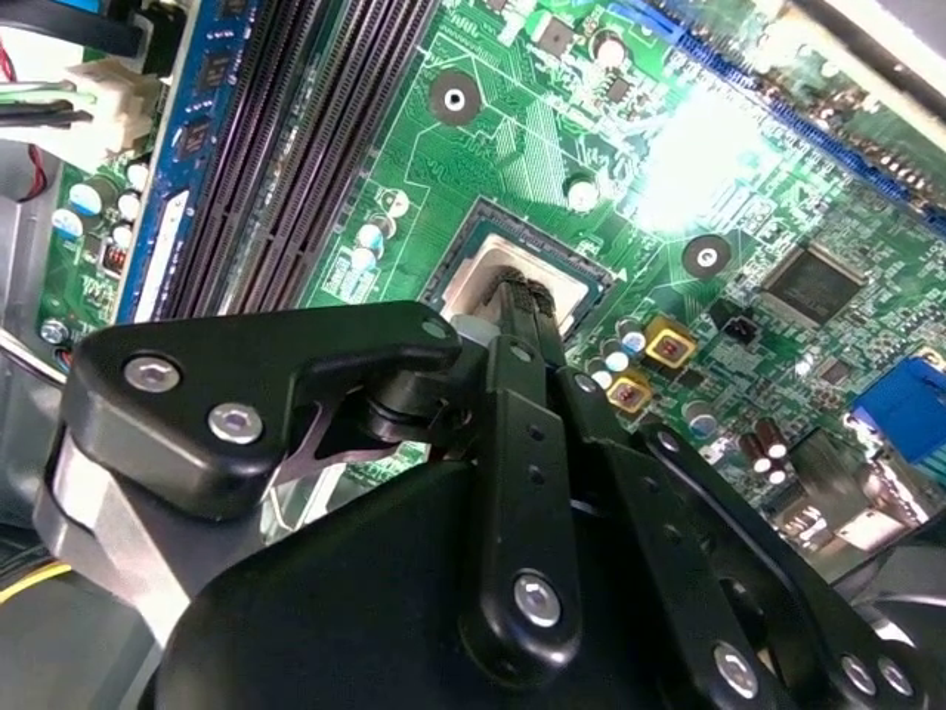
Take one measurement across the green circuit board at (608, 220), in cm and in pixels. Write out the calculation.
Physical span ≈ 15.5 cm
Edges: (388, 124), (911, 353)
Span in pixels = sqrt((911 - 388)^2 + (353 - 124)^2) = 571 px
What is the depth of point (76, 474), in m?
0.073
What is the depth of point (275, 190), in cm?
14.6
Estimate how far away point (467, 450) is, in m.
0.099
